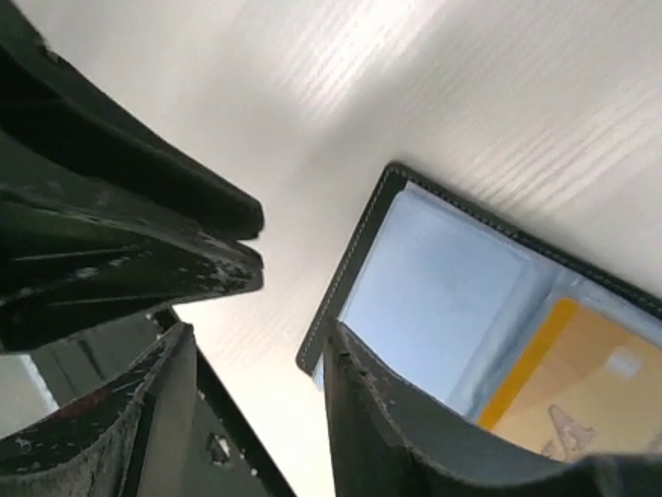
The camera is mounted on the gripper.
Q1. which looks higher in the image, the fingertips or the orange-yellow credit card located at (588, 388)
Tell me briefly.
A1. The fingertips are higher in the image.

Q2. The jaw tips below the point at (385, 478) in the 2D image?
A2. No.

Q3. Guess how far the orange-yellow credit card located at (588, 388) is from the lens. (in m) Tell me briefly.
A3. About 0.20 meters.

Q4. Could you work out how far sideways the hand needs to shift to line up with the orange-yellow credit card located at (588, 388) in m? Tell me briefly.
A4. 0.11 meters right, approximately.

